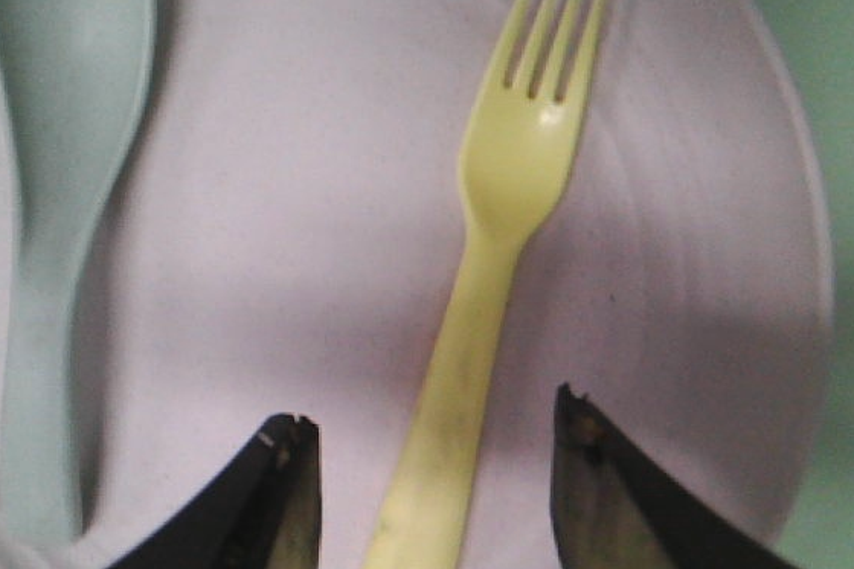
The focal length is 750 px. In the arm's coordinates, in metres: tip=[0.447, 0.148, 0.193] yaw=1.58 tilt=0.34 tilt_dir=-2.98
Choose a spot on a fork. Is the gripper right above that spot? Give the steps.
Fork: at (479, 310)
Going straight down, the gripper lands at: (448, 391)
Gap right in the image ~ 0.008 m
Gap up in the image ~ 0.019 m
Image right, in the arm's axes = (cos(yaw), sin(yaw)) = (cos(1.58), sin(1.58)) = (-0.009, 1.000)
Image up, in the arm's axes = (-sin(yaw), cos(yaw)) = (-1.000, -0.009)
Move = gap right * image right + gap up * image up = 0.008 * (-0.009, 1.000) + 0.019 * (-1.000, -0.009) = (-0.019, 0.008) m
New position = tip + move = (0.447, 0.148) + (-0.019, 0.008) = (0.428, 0.156) m
Length of the move = sqrt((-0.019)**2 + 0.008**2) = 0.021 m
Lined up (within 0.02 m)? 0.021 >= 0.02, so no
